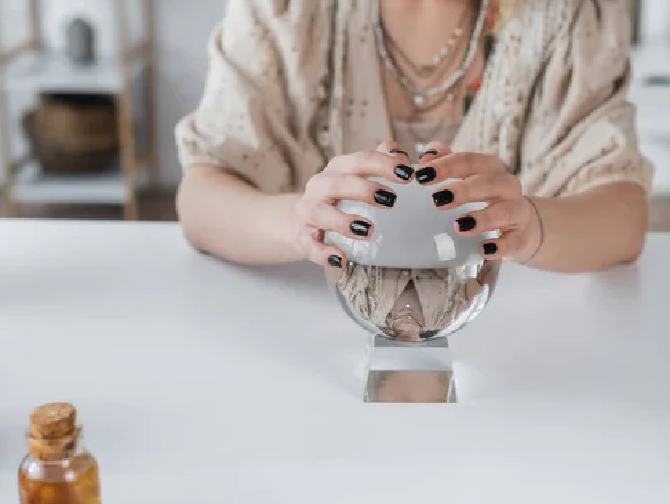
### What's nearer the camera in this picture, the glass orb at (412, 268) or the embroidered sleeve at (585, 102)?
glass orb

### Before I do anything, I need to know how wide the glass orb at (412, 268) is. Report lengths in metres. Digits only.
0.14

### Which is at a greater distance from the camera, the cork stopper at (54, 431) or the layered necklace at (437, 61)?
layered necklace

